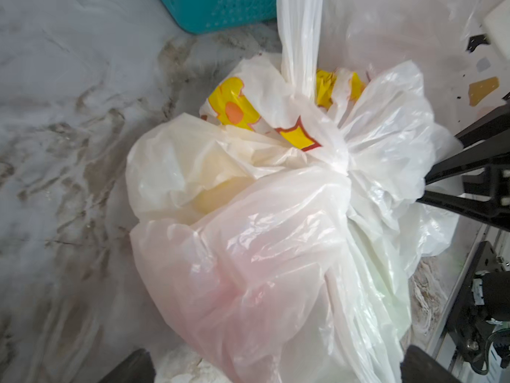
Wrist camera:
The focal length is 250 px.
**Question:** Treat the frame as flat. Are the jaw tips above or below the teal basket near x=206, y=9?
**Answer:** Below.

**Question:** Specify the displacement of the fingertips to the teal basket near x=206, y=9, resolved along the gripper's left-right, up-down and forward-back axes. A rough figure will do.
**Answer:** 6 centimeters left / 14 centimeters up / 19 centimeters forward.

